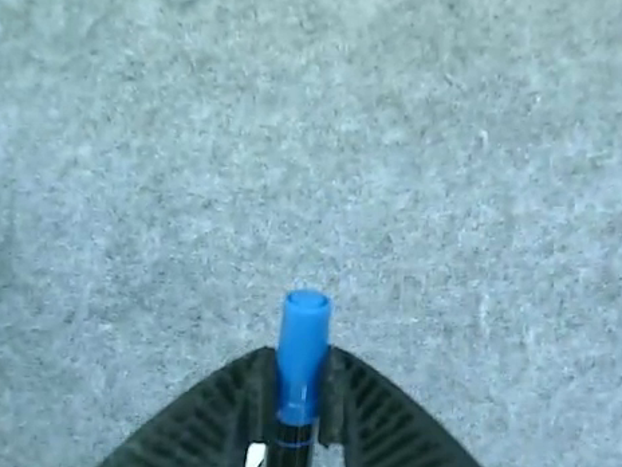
Which is nearer to the camera, would you say: pixel column 165, row 427 or pixel column 413, row 330? Return JSON.
Answer:
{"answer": "pixel column 165, row 427"}
What is the depth value of pixel column 40, row 299 in centimeters? Roughly is fine. Return JSON.
Answer:
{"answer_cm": 23}
So how far away from us is pixel column 404, row 283 in this picture in centimeters? Roughly is fine. Return JSON.
Answer:
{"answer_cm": 22}
How far is pixel column 451, row 317 from me, looking through this camera in centimeters? Roughly is fine. Return JSON.
Answer:
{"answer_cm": 22}
Report the depth value at pixel column 605, row 422. In centimeters, please. Roughly is fine. Return JSON.
Answer:
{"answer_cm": 22}
Distance of pixel column 101, row 152 from the lens in centimeters? Roughly is fine. Return JSON.
Answer:
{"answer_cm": 22}
